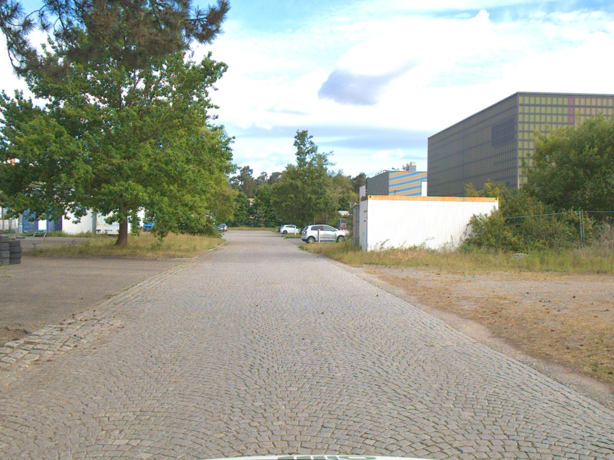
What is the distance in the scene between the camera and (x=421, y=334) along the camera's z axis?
9.04m

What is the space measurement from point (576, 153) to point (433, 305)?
20.4 metres

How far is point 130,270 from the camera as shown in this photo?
20.4m

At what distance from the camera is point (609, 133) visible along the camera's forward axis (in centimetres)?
2977

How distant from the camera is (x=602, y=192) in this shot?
1091 inches

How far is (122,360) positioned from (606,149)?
27.2 metres

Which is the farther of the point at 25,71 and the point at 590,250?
the point at 590,250

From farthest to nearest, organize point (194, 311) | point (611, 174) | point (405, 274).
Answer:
point (611, 174) → point (405, 274) → point (194, 311)

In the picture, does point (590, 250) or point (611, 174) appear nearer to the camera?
point (590, 250)

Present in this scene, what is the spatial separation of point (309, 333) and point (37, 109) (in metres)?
26.3

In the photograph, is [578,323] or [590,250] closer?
[578,323]

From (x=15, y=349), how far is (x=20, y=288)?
706cm

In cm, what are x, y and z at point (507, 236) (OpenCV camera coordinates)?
(929, 29, 2898)

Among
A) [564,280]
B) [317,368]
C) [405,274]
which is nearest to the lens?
[317,368]

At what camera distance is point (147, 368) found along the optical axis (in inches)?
259

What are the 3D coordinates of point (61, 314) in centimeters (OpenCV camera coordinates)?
(-398, 130, 997)

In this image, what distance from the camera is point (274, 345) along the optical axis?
26.3ft

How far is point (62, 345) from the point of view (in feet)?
25.0

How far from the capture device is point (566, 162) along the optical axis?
3015 centimetres

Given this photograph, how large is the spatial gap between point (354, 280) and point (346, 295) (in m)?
4.03

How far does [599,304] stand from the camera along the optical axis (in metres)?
12.6

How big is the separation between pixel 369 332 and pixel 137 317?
3.97m

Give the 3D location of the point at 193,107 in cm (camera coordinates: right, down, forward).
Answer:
(-515, -528, 2795)
